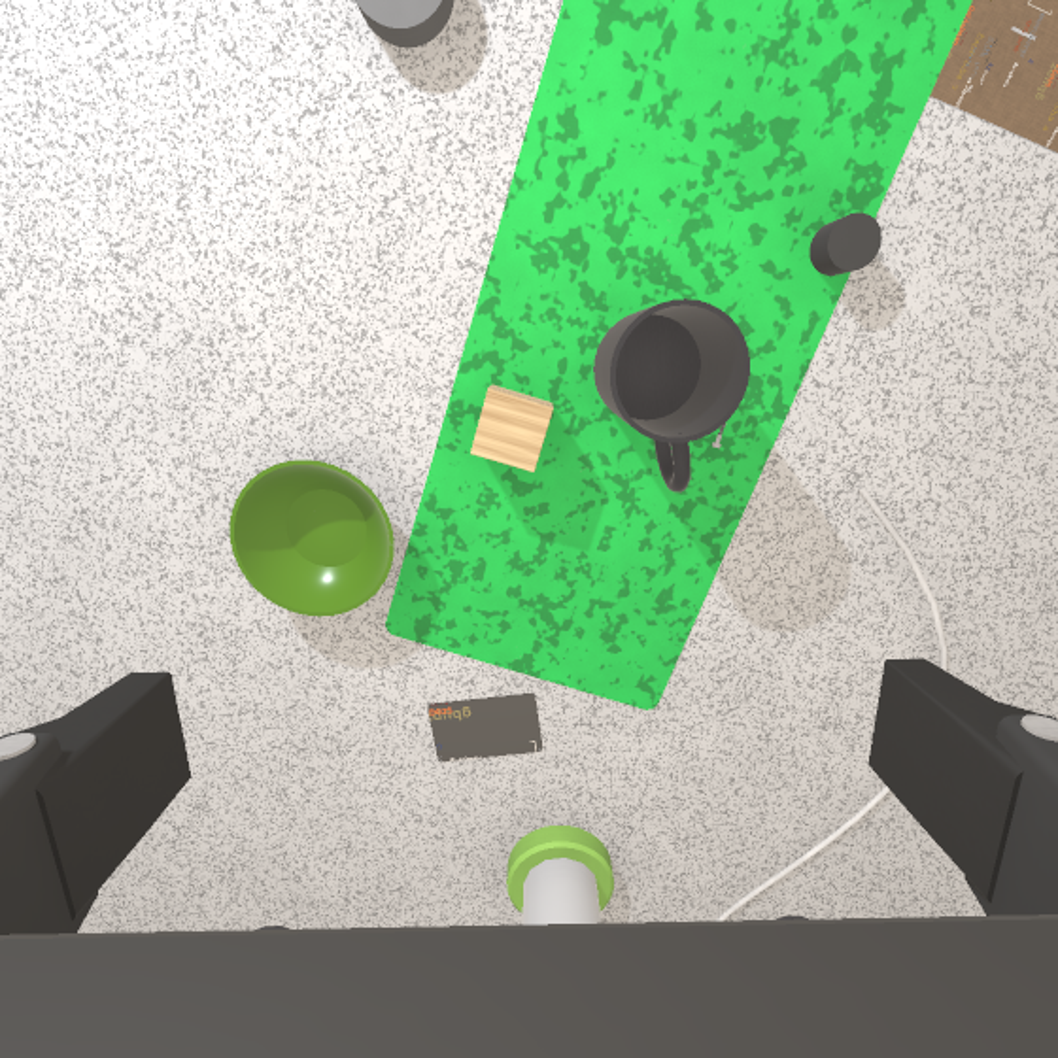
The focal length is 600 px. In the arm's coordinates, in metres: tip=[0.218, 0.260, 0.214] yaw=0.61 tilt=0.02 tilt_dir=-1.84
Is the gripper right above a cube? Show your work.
Cube: at (512, 427)
Where the gripper would land: (532, 444)
Offset right in the picture ≈ -0.011 m
Offset up in the picture ≈ 0.010 m
Picture right, in the arm's axes = (cos(yaw), sin(yaw)) = (cos(0.61), sin(0.61)) = (0.820, 0.573)
Picture up, in the arm's axes = (-sin(yaw), cos(yaw)) = (-0.573, 0.820)
Move = offset right × picture right + offset up × picture up = -0.011 × (0.820, 0.573) + 0.010 × (-0.573, 0.820) = (-0.015, 0.002) m
Target = tip + move = (0.218, 0.260) + (-0.015, 0.002) = (0.203, 0.262) m
Distance to move = √((-0.015)² + 0.002²) = 0.015 m
Lined up (within 0.02 m)? 0.015 < 0.02, so yes
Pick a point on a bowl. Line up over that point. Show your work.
Bowl: at (312, 537)
Where the gripper would land: (532, 444)
Offset right in the picture ≈ -0.158 m
Offset up in the picture ≈ -0.071 m
Picture right, in the arm's axes = (cos(yaw), sin(yaw)) = (cos(0.61), sin(0.61)) = (0.820, 0.573)
Picture up, in the arm's axes = (-sin(yaw), cos(yaw)) = (-0.573, 0.820)
Move = offset right × picture right + offset up × picture up = -0.158 × (0.820, 0.573) + (-0.071) × (-0.573, 0.820) = (-0.089, -0.149) m
Target = tip + move = (0.218, 0.260) + (-0.089, -0.149) = (0.129, 0.111) m
Distance to move = √((-0.089)² + (-0.149)²) = 0.174 m
Lined up to begin with (within 0.02 m)? 0.174 ≥ 0.02, so no
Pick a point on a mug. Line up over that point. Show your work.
Mug: at (673, 376)
Where the gripper would land: (532, 444)
Offset right in the picture ≈ 0.095 m
Offset up in the picture ≈ 0.038 m
Picture right, in the arm's axes = (cos(yaw), sin(yaw)) = (cos(0.61), sin(0.61)) = (0.820, 0.573)
Picture up, in the arm's axes = (-sin(yaw), cos(yaw)) = (-0.573, 0.820)
Move = offset right × picture right + offset up × picture up = 0.095 × (0.820, 0.573) + 0.038 × (-0.573, 0.820) = (0.056, 0.086) m
Target = tip + move = (0.218, 0.260) + (0.056, 0.086) = (0.274, 0.346) m
Distance to move = √(0.056² + 0.086²) = 0.103 m
Lined up to begin with (within 0.02 m)? 0.103 ≥ 0.02, so no
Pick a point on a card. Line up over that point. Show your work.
Card: at (486, 728)
Where the gripper would land: (532, 444)
Offset right in the picture ≈ -0.040 m
Offset up in the picture ≈ -0.233 m
Picture right, in the arm's axes = (cos(yaw), sin(yaw)) = (cos(0.61), sin(0.61)) = (0.820, 0.573)
Picture up, in the arm's axes = (-sin(yaw), cos(yaw)) = (-0.573, 0.820)
Move = offset right × picture right + offset up × picture up = -0.040 × (0.820, 0.573) + (-0.233) × (-0.573, 0.820) = (0.101, -0.214) m
Target = tip + move = (0.218, 0.260) + (0.101, -0.214) = (0.319, 0.046) m
Distance to move = √(0.101² + (-0.214)²) = 0.237 m
Lined up to begin with (within 0.02 m)? 0.237 ≥ 0.02, so no
